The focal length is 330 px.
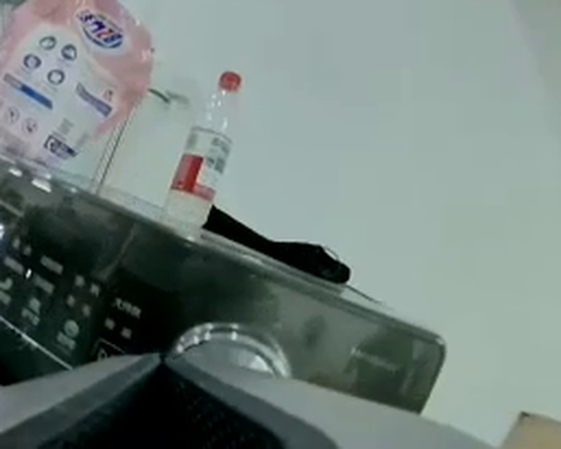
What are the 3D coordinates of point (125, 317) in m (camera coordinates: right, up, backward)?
(-0.079, -0.051, -0.158)

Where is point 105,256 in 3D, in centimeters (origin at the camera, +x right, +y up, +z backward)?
(-9.3, -1.9, -16.1)

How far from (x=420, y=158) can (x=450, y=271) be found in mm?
329

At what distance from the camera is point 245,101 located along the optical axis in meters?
0.971

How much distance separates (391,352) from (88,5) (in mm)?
478

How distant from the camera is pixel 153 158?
937mm

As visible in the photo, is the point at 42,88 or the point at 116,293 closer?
the point at 116,293

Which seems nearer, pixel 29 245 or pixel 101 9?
pixel 29 245

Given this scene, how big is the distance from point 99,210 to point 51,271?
47mm

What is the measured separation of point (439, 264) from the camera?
955mm

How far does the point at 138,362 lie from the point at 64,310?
0.096 m

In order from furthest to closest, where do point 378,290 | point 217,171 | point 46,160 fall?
1. point 378,290
2. point 217,171
3. point 46,160

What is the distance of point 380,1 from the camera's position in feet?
3.290

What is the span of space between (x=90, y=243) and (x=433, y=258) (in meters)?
0.963

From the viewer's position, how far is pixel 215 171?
0.441m

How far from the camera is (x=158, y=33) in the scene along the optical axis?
3.225ft

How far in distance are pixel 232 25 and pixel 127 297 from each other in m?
1.091

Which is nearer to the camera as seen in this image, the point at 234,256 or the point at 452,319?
the point at 234,256

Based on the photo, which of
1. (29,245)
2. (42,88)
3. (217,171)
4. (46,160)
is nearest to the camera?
(29,245)

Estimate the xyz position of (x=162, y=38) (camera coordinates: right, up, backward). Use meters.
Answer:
(-0.375, 0.652, -0.982)

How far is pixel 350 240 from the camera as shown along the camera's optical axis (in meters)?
0.952

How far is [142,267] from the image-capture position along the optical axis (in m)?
0.162

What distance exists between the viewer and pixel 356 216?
0.957 meters
